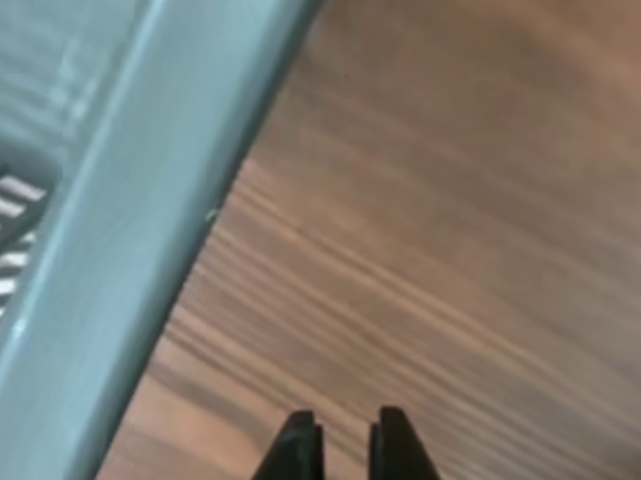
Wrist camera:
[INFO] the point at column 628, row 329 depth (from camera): 37.4 cm
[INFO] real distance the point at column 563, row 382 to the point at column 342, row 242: 13.9 cm
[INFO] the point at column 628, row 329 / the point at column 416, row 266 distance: 11.7 cm
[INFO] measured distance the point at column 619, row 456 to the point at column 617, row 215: 13.2 cm
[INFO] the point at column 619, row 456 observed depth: 38.9 cm
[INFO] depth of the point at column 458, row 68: 34.5 cm
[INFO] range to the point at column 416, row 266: 36.7 cm
